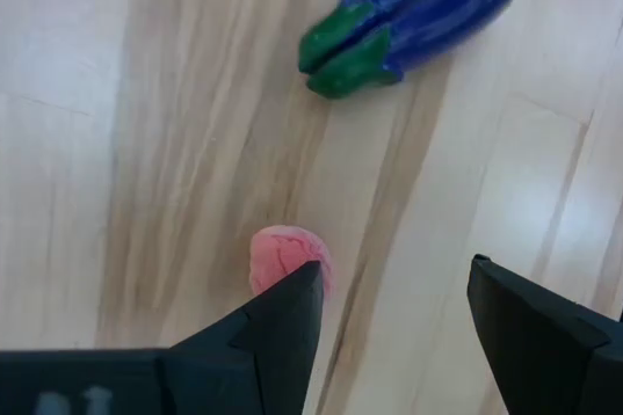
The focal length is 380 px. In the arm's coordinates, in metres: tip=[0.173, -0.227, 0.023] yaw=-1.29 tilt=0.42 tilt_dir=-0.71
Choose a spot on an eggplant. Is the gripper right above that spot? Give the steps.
Eggplant: at (436, 22)
Going straight down, the gripper lands at: (356, 252)
Error right in the picture ~ 0.015 m
Error up in the picture ~ 0.073 m
Picture right, in the arm's axes = (cos(yaw), sin(yaw)) = (cos(-1.29), sin(-1.29)) = (0.277, -0.961)
Picture up, in the arm's axes = (-sin(yaw), cos(yaw)) = (0.961, 0.277)
Move = error right * picture right + error up * picture up = 0.015 * (0.277, -0.961) + 0.073 * (0.961, 0.277) = (0.074, 0.006) m
New position = tip + move = (0.173, -0.227) + (0.074, 0.006) = (0.247, -0.221) m
Distance to move = sqrt(0.074**2 + 0.006**2) = 0.074 m
Lined up (within 0.02 m)? 0.074 >= 0.02, so no
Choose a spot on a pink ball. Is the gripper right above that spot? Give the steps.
Pink ball: at (287, 246)
Going straight down, the gripper lands at: (356, 252)
Error right in the picture ~ -0.027 m
Error up in the picture ~ 0.007 m
Picture right, in the arm's axes = (cos(yaw), sin(yaw)) = (cos(-1.29), sin(-1.29)) = (0.277, -0.961)
Picture up, in the arm's axes = (-sin(yaw), cos(yaw)) = (0.961, 0.277)
Move = error right * picture right + error up * picture up = -0.027 * (0.277, -0.961) + 0.007 * (0.961, 0.277) = (-0.001, 0.028) m
New position = tip + move = (0.173, -0.227) + (-0.001, 0.028) = (0.172, -0.199) m
Distance to move = sqrt((-0.001)**2 + 0.028**2) = 0.028 m
Lined up (within 0.02 m)? 0.028 >= 0.02, so no
